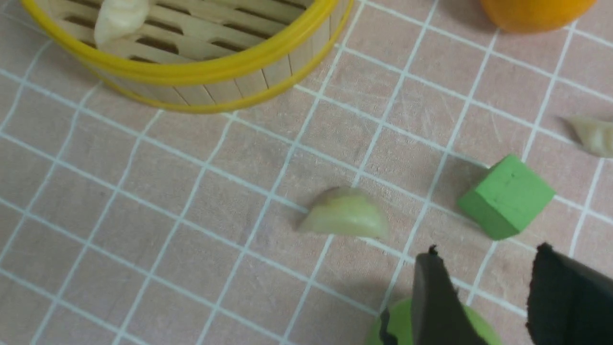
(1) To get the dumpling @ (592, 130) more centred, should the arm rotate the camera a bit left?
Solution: No.
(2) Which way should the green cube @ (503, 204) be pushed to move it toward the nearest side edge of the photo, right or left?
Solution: Right.
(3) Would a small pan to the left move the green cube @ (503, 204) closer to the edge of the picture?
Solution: Yes.
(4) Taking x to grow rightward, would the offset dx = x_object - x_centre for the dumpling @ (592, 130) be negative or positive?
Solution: Positive.
